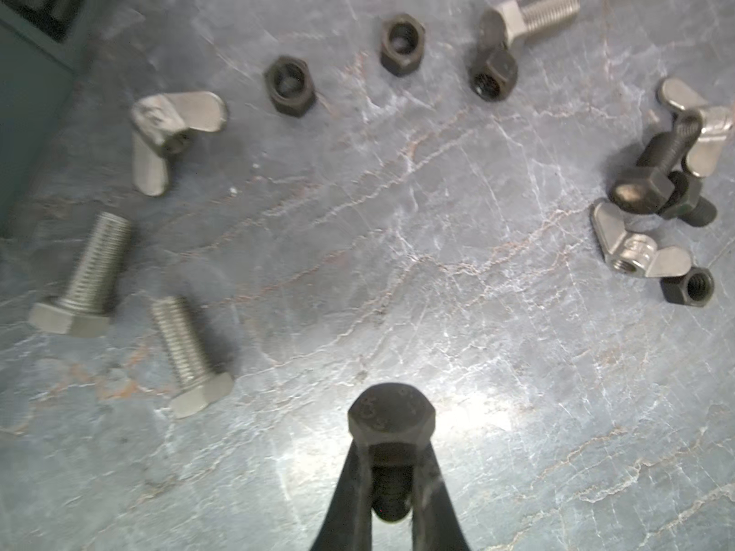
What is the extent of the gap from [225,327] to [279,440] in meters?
0.06

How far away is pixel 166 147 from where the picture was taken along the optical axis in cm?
14.4

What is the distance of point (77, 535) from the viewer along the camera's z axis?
0.16 meters

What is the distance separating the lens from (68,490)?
0.16m

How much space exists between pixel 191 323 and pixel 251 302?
2.7 cm

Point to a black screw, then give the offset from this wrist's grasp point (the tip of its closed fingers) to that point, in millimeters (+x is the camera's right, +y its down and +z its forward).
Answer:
[391, 423], offset (0, -13, -13)

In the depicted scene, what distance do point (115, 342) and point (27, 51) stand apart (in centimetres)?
11.5

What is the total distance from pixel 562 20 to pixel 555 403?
190 millimetres

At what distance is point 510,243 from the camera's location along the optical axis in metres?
0.16

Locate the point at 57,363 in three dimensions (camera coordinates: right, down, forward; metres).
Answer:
(-0.145, 0.039, 0.158)

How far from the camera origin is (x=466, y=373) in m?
0.17

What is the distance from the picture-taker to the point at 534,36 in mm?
149

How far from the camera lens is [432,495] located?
0.07m

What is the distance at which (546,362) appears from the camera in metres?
0.17

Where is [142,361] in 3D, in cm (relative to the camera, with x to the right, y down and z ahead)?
(-10.8, 3.9, 15.9)

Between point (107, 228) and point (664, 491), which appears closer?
point (107, 228)

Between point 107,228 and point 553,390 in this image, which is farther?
point 553,390

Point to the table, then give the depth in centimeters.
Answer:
[465,286], 16.3 centimeters

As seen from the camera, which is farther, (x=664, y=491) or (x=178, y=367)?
(x=664, y=491)
